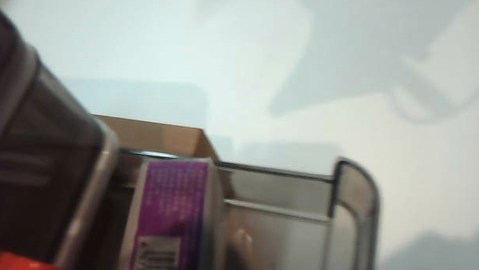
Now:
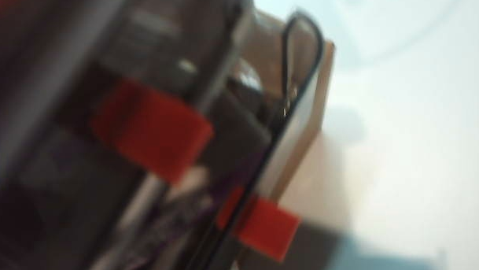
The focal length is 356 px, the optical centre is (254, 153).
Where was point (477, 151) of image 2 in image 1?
[374, 161]
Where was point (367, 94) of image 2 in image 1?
[270, 141]
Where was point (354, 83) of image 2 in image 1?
[257, 136]
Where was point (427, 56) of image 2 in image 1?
[311, 93]
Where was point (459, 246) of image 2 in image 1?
[384, 251]
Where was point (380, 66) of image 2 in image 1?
[275, 114]
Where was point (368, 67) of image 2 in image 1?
[265, 118]
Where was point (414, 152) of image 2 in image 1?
hidden
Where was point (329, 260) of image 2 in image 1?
out of view
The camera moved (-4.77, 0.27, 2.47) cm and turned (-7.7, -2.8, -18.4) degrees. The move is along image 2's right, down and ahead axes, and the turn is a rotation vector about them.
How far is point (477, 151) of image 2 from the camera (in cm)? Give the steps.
Same point in image 1: (374, 161)
Lens distortion: small
Corrected for the turn = (374, 161) rotated by (7.7, 2.8, 18.4) degrees = (392, 155)
Parallax in x = 392 - 477 = -85 px
Pixels from centre = 392 - 254 = 138 px
Depth = (focal length * move right - pixels from centre * move ahead) / parallax = (356 * (-4.77) - 138 * 2.47) / (-85) = (-1698.12 - 340.86) / (-85) = -2038.98 / (-85) = 24.0 cm
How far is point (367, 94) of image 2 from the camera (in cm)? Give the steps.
Same point in image 1: (270, 141)
Lens distortion: small
Corrected for the turn = (270, 141) rotated by (7.7, 2.8, 18.4) degrees = (298, 102)
Parallax in x = 298 - 367 = -69 px
Pixels from centre = 298 - 254 = 44 px
Depth = (focal length * move right - pixels from centre * move ahead) / parallax = (356 * (-4.77) - 44 * 2.47) / (-69) = (-1698.12 - 108.68) / (-69) = -1806.8 / (-69) = 26.2 cm
